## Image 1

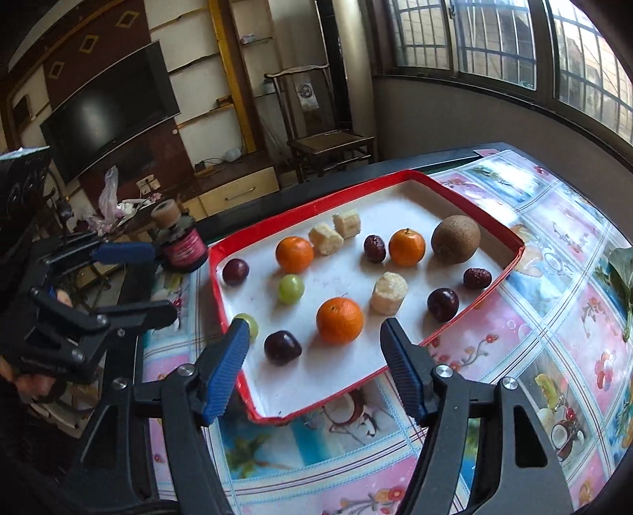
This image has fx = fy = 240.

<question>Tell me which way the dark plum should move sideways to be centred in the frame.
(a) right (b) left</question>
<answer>(b) left</answer>
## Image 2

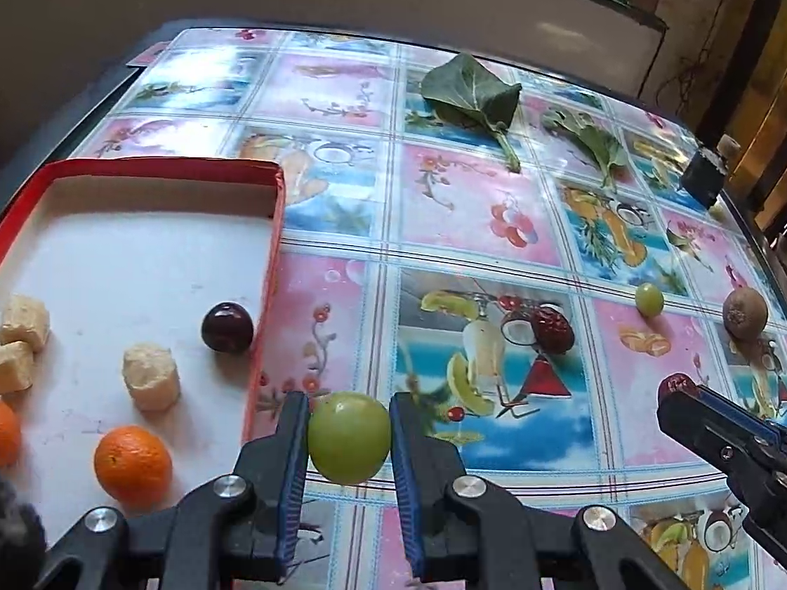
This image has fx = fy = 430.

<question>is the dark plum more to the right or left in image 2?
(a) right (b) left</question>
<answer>(b) left</answer>
